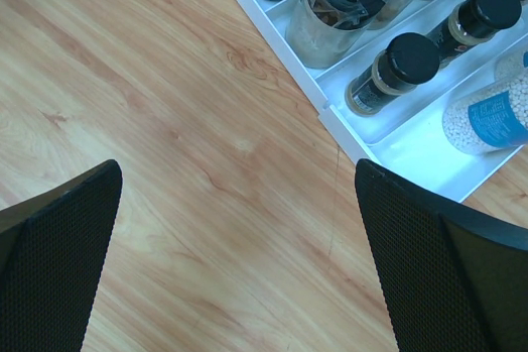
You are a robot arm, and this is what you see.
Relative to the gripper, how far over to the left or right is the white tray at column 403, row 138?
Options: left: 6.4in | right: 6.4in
right: 6.4in
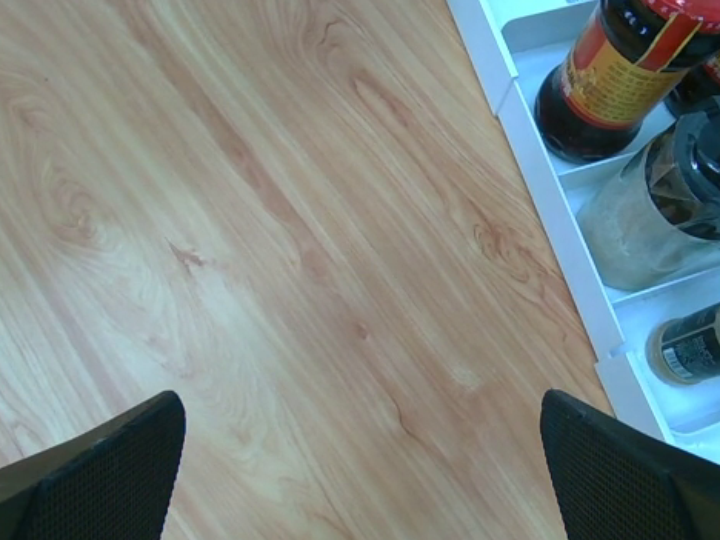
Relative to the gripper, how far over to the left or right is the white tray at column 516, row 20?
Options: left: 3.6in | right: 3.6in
right: 3.6in
